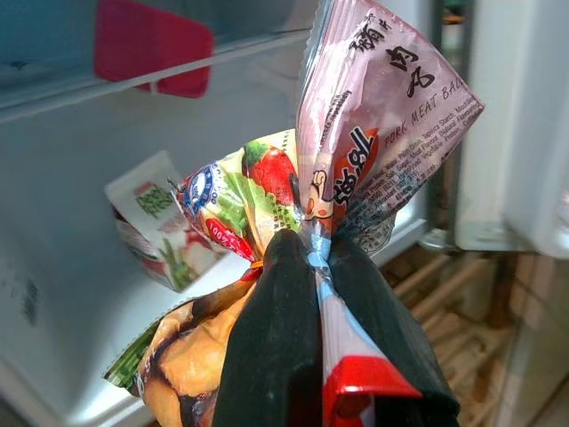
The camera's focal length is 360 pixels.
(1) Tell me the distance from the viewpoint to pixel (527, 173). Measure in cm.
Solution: 26.9
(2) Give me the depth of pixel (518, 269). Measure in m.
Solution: 0.464
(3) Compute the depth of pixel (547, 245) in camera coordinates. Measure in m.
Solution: 0.268
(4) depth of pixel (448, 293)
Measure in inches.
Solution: 13.5
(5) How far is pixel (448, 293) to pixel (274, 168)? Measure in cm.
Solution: 29.1
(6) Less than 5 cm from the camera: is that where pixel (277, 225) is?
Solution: No.
